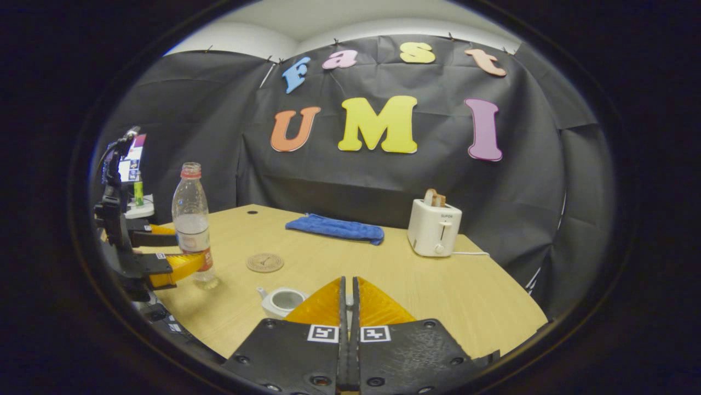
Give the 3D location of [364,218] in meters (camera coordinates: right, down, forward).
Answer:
(0.054, 0.079, 0.759)

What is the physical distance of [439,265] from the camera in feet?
1.308

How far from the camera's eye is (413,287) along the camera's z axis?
30.8cm

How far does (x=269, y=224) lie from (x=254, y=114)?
2.934 ft

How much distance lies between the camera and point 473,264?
1.267ft

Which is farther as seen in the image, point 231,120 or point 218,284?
point 231,120

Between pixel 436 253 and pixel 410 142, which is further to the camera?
pixel 410 142

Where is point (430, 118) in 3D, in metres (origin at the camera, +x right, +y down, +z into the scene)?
(0.314, -0.379, 0.579)

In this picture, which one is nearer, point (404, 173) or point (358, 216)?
point (404, 173)

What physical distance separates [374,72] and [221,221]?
3.552ft

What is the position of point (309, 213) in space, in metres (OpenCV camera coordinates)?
(-0.214, 0.063, 0.848)

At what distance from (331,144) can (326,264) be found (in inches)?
24.11

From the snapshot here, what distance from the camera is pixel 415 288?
30.3cm

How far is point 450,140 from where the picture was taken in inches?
21.68

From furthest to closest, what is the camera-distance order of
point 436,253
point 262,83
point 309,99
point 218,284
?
1. point 262,83
2. point 309,99
3. point 436,253
4. point 218,284

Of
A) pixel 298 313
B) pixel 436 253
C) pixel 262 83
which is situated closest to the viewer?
pixel 298 313

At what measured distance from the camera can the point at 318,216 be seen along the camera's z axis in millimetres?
738

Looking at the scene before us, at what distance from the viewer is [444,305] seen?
23.5 centimetres

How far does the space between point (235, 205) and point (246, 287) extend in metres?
0.956

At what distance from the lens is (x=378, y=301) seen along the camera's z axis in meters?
0.099

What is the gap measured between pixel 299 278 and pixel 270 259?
0.350 ft

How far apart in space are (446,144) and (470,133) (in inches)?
4.62

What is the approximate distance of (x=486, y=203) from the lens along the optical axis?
1.758 ft
